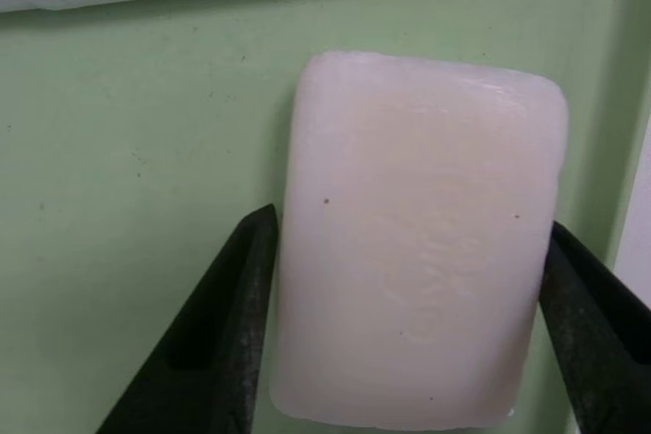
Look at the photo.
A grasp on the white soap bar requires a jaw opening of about 0.059 metres.
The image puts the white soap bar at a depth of 0.104 metres.
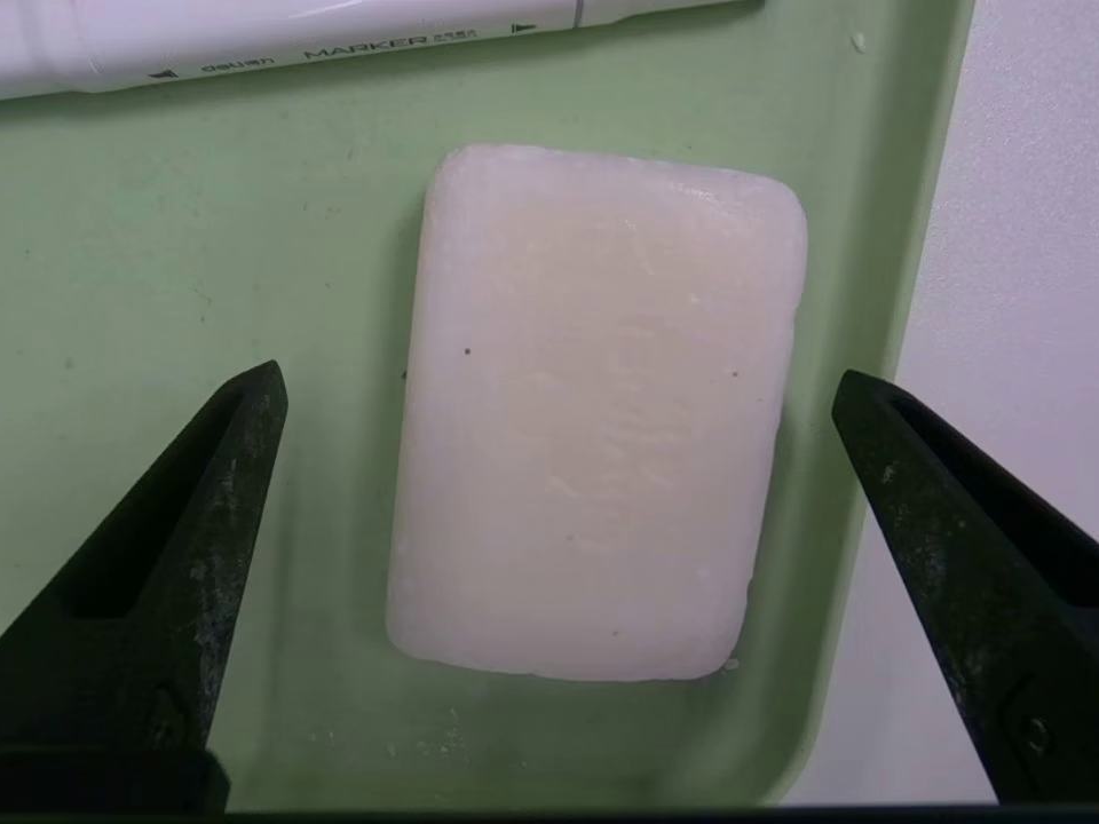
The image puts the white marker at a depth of 0.120 metres.
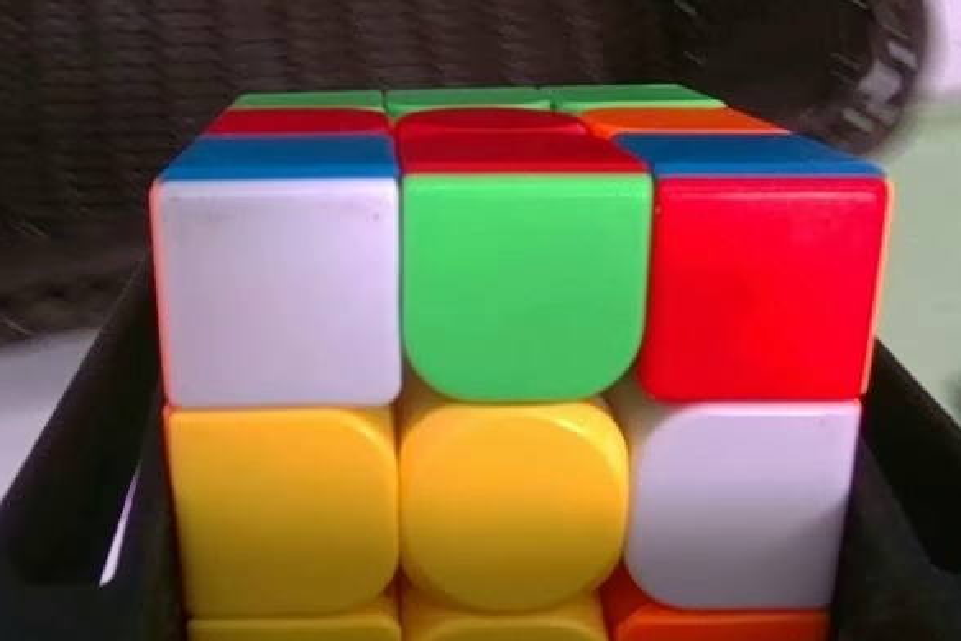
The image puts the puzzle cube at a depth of 0.092 metres.
